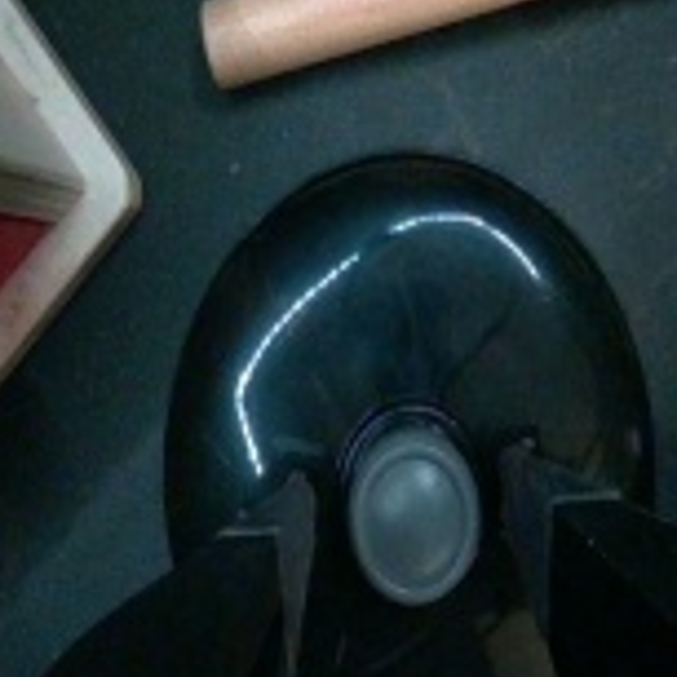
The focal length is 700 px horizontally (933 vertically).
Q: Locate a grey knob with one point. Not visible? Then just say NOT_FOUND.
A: (409, 511)
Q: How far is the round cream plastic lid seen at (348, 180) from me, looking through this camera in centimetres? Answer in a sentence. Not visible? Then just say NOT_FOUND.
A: NOT_FOUND
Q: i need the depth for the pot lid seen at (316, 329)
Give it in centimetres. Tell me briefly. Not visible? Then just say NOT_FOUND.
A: About 14.9 cm.
